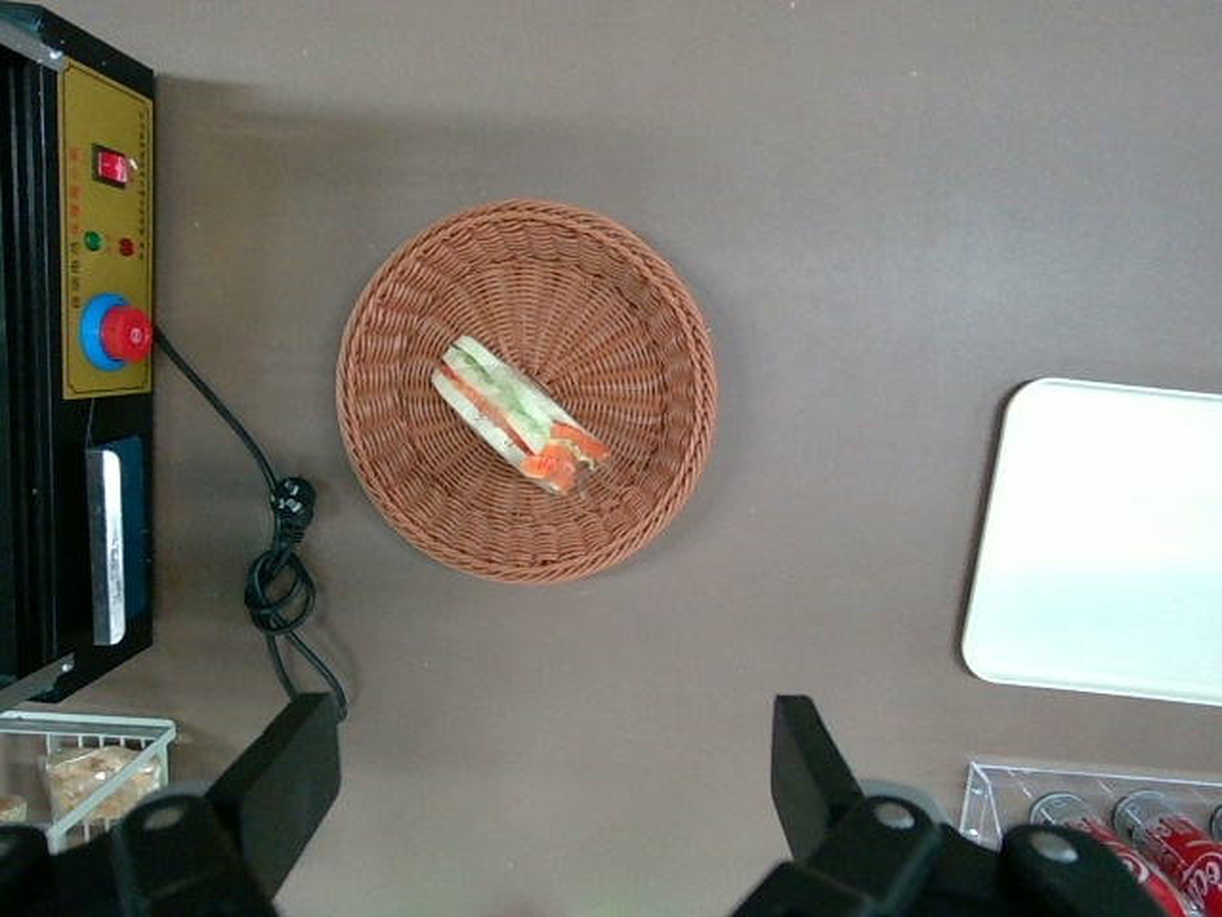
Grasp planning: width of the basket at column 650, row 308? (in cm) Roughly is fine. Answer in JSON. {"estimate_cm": 29}
